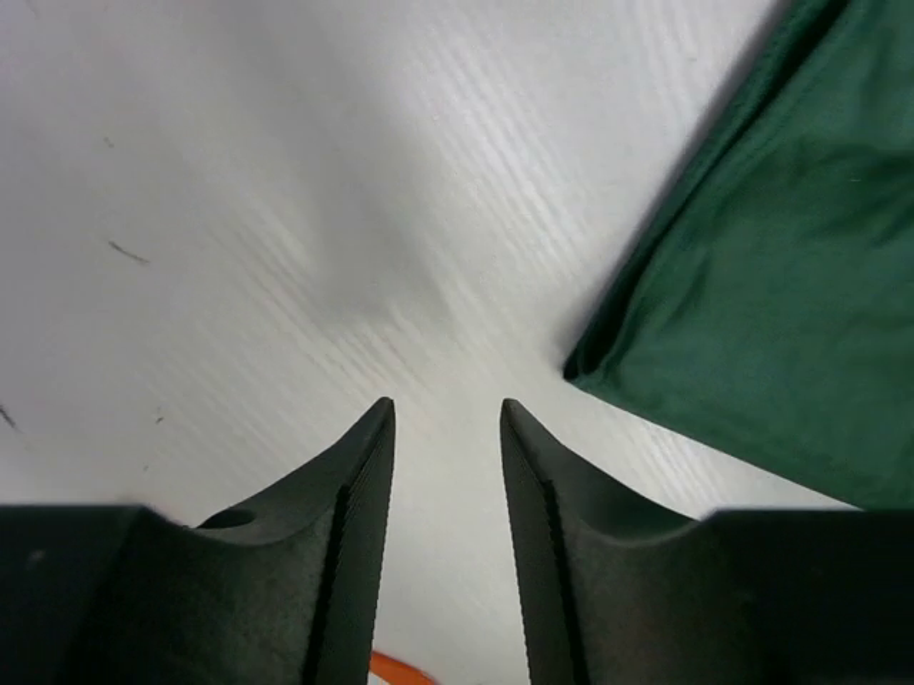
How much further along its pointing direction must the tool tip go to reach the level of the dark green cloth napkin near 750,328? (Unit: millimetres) ~43 millimetres.
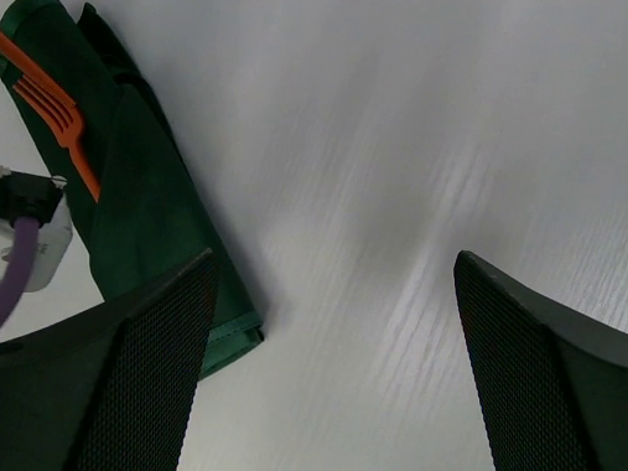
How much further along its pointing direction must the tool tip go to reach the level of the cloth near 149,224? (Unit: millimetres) ~74 millimetres.
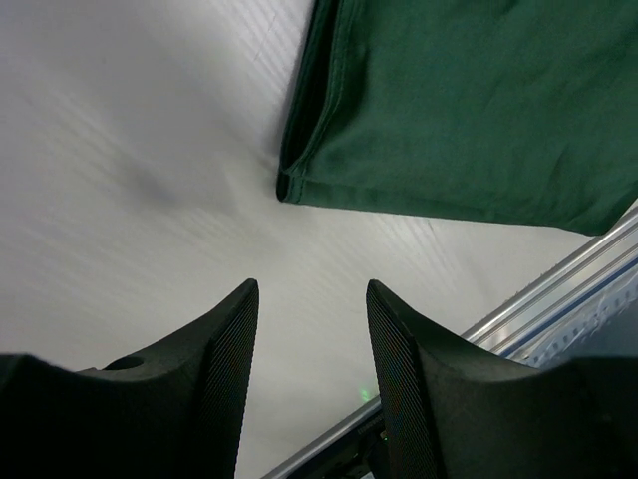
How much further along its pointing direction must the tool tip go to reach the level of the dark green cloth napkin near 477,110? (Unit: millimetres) ~74 millimetres.
